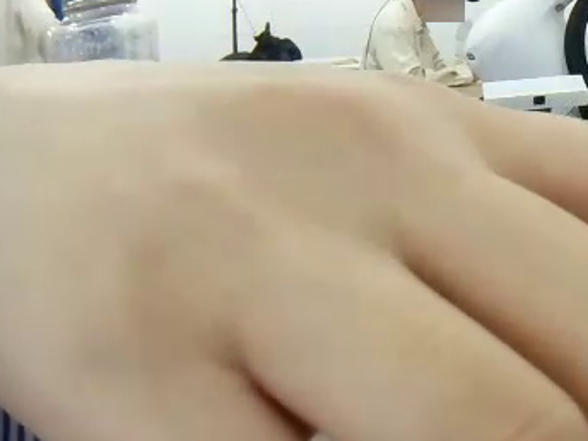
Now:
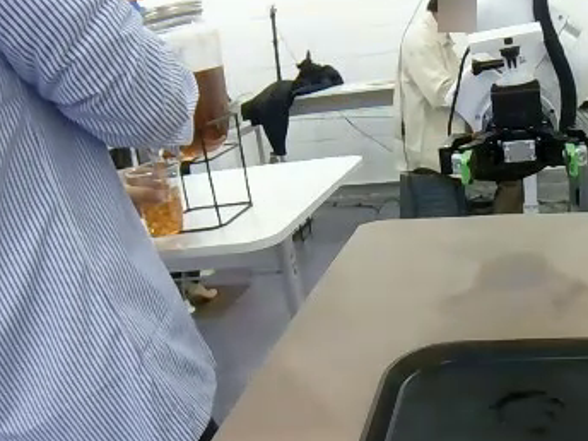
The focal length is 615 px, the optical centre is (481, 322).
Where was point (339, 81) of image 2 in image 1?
[297, 56]
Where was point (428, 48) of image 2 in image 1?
[401, 32]
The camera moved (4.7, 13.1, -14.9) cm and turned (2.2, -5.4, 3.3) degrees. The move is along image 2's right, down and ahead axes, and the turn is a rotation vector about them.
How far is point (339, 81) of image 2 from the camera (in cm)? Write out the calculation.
Same point in image 1: (297, 56)
Lens distortion: too large to triangulate
Estimated depth ≈ 354.8 cm
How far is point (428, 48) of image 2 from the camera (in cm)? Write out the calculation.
Same point in image 1: (401, 32)
Lens distortion: too large to triangulate
Estimated depth ≈ 212.4 cm
